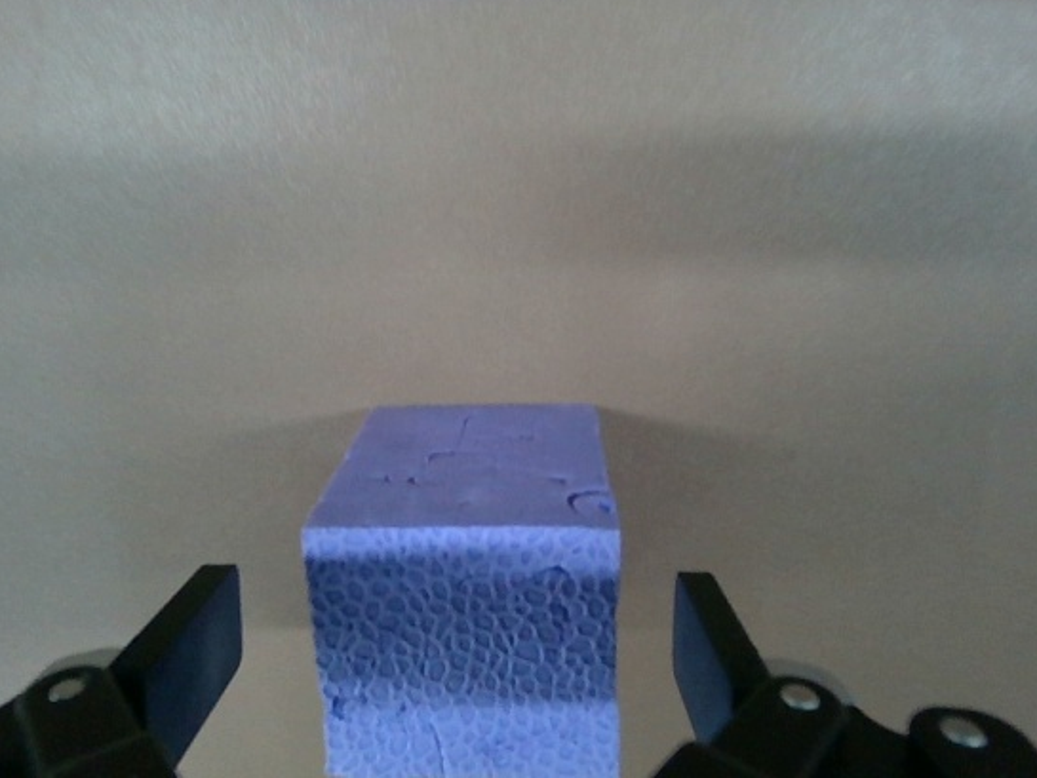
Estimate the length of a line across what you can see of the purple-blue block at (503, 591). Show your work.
Real size ≈ 5.8 cm
Opposite edges: (311, 591), (617, 591)
Size in pixels = 617 − 311 = 306 px
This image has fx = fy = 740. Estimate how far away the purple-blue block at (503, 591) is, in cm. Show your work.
Distance = focal length × real size ÷ size in pixels = 740 × 5.8 ÷ 306 = 14.0 cm
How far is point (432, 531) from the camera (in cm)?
13.7
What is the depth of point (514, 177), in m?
0.178
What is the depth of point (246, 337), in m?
0.191
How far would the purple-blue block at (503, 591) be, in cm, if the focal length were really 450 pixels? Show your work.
Distance = focal length × real size ÷ size in pixels = 450 × 5.8 ÷ 306 = 8.5 cm
